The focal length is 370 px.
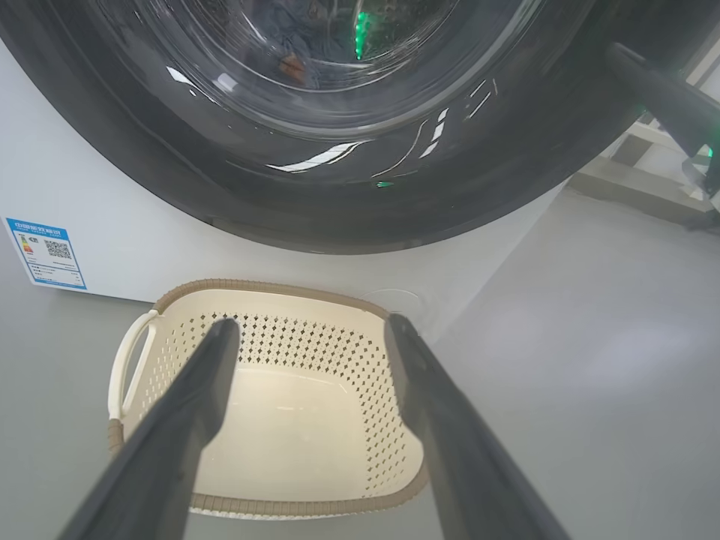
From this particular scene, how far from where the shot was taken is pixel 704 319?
3.356ft

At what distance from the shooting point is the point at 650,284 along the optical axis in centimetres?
106.4

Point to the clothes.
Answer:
[295,57]

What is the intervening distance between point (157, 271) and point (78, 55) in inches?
9.98

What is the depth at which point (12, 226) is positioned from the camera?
354 millimetres

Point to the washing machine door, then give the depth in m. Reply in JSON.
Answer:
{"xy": [328, 195], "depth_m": 0.318}

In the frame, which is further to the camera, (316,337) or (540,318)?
(540,318)

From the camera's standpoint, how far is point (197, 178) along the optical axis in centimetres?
29.6

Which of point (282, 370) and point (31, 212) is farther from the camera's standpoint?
point (282, 370)

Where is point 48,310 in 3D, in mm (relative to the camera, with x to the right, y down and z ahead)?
(-405, 54, 426)

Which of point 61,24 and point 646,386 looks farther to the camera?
point 646,386

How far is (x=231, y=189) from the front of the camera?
306mm

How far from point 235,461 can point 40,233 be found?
33.5 centimetres

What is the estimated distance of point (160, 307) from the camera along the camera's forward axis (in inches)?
13.16

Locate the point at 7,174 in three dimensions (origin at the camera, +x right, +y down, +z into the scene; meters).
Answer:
(-0.343, -0.094, 0.308)

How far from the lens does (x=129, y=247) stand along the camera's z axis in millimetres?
387

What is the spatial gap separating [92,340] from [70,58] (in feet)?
1.107

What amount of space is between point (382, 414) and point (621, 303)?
0.786 meters

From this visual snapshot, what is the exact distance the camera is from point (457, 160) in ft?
1.006
